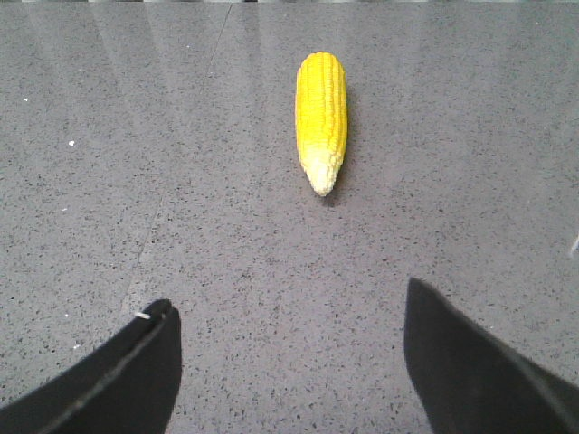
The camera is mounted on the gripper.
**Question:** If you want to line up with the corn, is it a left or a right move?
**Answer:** The answer is right.

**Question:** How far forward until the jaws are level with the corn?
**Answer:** 12.8 inches ahead.

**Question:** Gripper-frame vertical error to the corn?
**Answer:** Around 1.0 inches up, I think.

